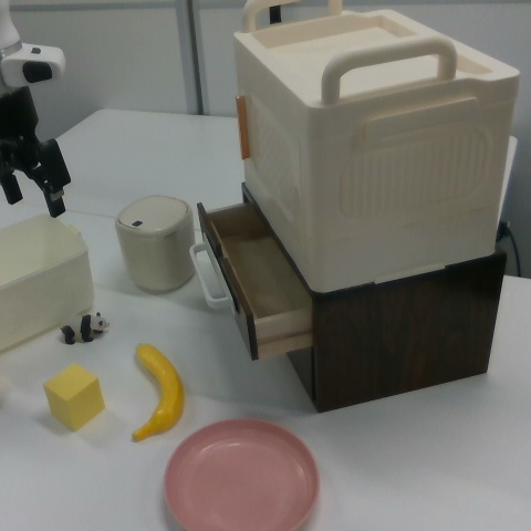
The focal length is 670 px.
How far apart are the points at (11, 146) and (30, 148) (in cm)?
3.4
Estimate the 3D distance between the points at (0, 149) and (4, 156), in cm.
1.2
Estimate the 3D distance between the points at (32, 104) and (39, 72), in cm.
5.6
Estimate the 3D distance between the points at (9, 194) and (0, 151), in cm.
8.3
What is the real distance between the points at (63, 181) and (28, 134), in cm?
7.1
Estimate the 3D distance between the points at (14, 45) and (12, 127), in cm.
9.5
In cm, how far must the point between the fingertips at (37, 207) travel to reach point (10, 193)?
4.7
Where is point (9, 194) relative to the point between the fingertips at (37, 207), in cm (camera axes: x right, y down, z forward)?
-4.1, -1.9, 1.4
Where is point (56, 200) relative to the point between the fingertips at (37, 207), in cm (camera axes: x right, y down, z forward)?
3.6, -0.4, -4.9
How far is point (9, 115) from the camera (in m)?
0.80
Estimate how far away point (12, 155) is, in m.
0.84
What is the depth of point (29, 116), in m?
0.82
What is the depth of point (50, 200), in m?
0.86
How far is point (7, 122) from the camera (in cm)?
80.4
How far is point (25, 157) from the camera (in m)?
0.84
